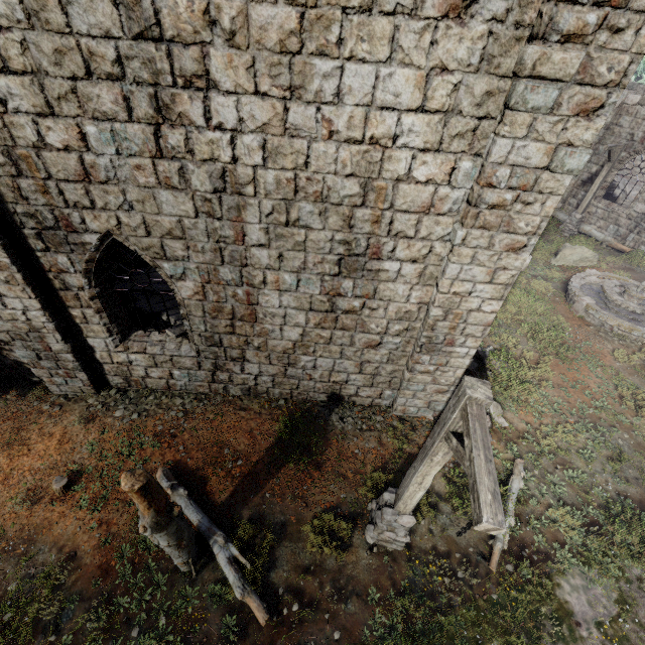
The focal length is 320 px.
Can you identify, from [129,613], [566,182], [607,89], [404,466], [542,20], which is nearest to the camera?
[542,20]

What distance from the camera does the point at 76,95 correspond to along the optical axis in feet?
15.0

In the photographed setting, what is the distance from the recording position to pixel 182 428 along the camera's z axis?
828 cm

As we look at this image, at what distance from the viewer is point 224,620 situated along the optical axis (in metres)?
5.61

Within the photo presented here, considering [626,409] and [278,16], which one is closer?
[278,16]

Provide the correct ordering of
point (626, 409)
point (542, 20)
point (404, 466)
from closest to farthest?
point (542, 20), point (404, 466), point (626, 409)

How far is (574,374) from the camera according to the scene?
33.5 feet

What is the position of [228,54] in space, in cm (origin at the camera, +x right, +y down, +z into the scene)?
(-123, -349, 421)

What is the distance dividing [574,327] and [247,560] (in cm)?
1312

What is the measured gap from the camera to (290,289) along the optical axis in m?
6.68

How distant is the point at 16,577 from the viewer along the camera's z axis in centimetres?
596

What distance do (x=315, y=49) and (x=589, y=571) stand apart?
33.5 ft

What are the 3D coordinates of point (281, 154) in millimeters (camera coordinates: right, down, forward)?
(-631, -2595, 4988)

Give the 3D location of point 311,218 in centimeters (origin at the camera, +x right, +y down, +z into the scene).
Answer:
(-18, -182, 564)

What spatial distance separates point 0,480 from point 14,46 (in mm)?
8297

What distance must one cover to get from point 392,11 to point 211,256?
4550 millimetres

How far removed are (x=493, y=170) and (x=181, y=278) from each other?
232 inches

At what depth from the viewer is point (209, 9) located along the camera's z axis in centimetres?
393

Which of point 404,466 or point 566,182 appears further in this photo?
point 404,466

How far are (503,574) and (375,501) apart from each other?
8.96ft

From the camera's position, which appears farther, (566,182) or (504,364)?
(504,364)

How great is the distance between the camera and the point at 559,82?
3.98m

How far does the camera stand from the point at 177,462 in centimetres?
765
